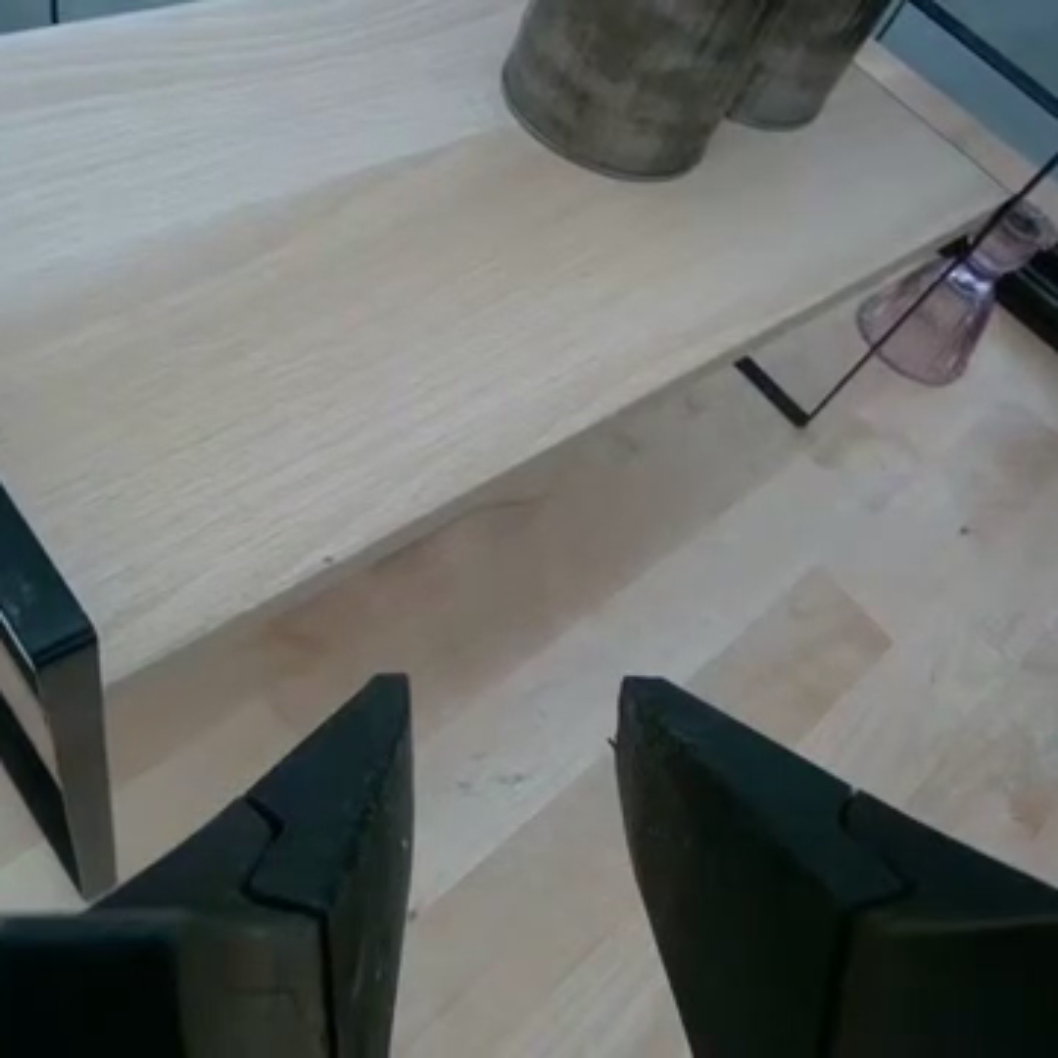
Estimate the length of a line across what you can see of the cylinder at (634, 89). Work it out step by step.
True span ~ 7.5 cm
Opposite edges: (504, 89), (739, 89)
Apparent span = 739 - 504 = 235 px
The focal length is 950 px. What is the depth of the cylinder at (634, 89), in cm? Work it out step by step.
Distance from the camera = focal length * true span / apparent span = 950 * 7.5 / 235 = 30.3 cm
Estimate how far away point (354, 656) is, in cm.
36.5
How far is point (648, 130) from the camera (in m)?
0.30
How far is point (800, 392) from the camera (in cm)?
50.8
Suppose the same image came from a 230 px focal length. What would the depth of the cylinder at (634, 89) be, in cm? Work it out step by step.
Distance from the camera = focal length * true span / apparent span = 230 * 7.5 / 235 = 7.3 cm
